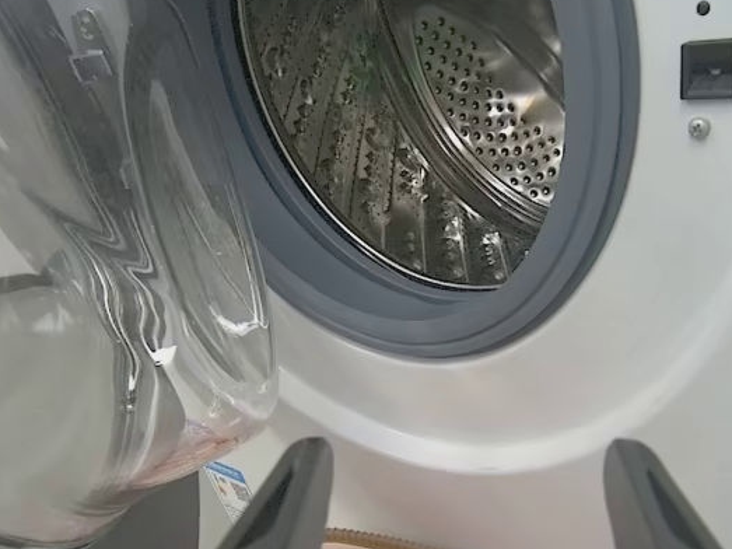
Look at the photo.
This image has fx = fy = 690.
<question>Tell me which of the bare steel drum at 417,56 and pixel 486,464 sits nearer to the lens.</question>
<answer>Pixel 486,464</answer>
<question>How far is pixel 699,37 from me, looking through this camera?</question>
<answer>Approximately 246 millimetres</answer>
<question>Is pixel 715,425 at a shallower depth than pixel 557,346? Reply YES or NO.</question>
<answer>YES</answer>
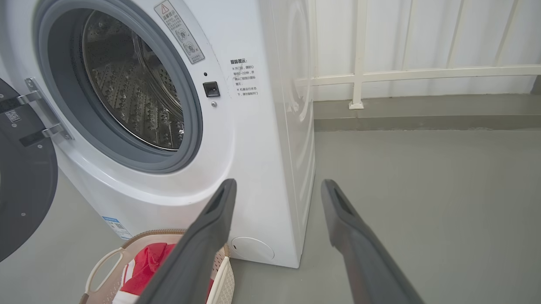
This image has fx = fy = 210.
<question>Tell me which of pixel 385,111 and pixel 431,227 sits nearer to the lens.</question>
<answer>Pixel 431,227</answer>
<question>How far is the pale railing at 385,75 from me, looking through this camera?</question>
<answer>Approximately 881 millimetres</answer>
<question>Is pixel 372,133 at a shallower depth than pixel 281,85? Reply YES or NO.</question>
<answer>NO</answer>
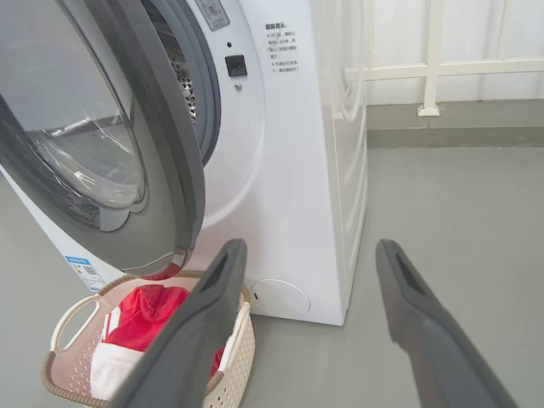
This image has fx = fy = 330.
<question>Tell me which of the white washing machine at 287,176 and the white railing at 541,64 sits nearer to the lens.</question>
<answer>The white washing machine</answer>
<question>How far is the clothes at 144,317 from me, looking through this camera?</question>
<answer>Approximately 457 millimetres</answer>
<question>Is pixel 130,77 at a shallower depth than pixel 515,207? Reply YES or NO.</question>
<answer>YES</answer>
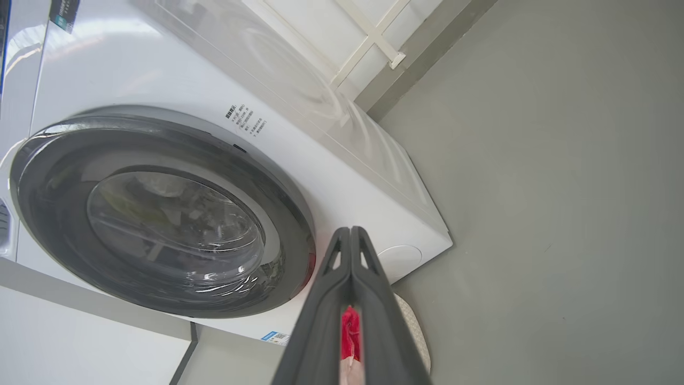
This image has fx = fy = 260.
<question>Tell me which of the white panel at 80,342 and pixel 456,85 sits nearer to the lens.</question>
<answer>Pixel 456,85</answer>
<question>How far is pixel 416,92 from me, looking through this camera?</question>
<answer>Approximately 917 millimetres</answer>
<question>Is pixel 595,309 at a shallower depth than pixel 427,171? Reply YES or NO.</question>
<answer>YES</answer>
